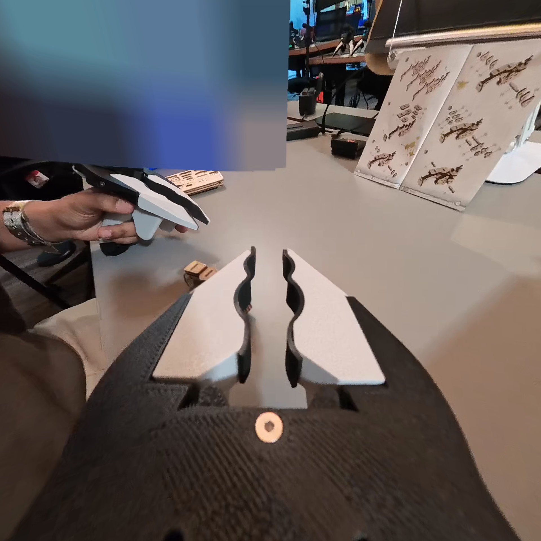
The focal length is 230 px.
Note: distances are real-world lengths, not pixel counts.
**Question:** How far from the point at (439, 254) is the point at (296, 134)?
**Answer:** 44.8 cm

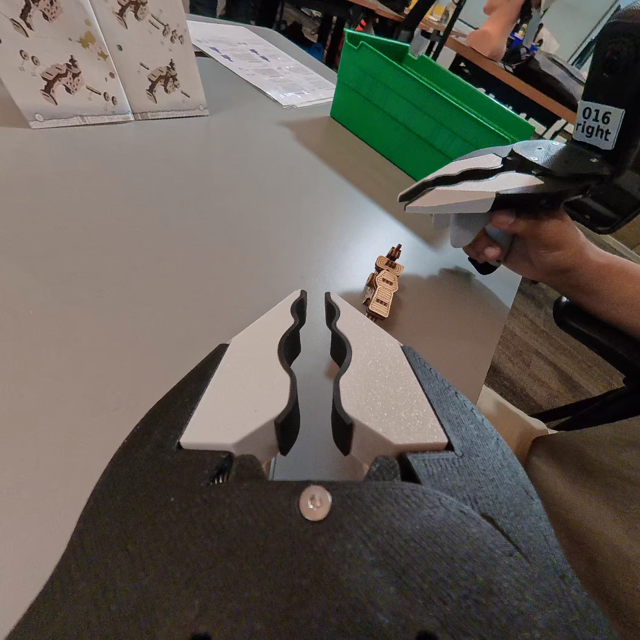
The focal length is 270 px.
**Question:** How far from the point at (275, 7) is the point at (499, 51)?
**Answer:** 177.5 cm

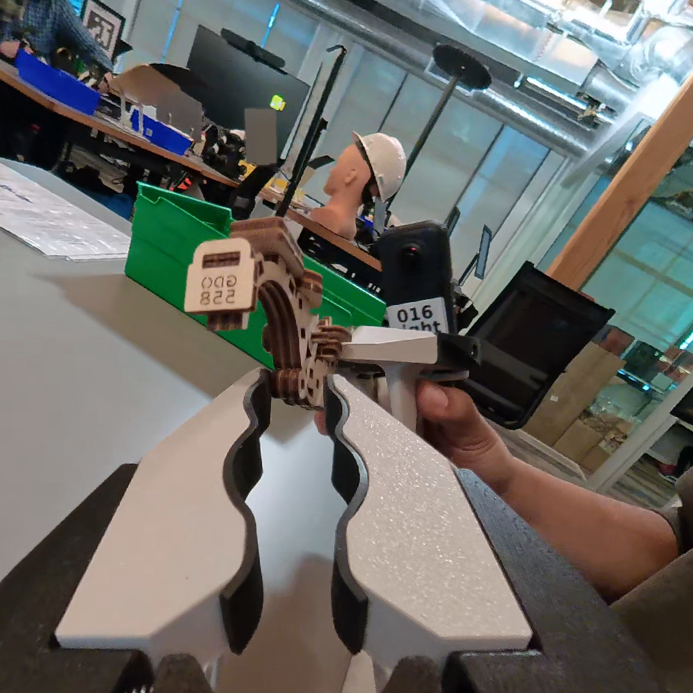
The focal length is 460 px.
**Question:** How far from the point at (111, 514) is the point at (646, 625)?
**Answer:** 29.4 cm

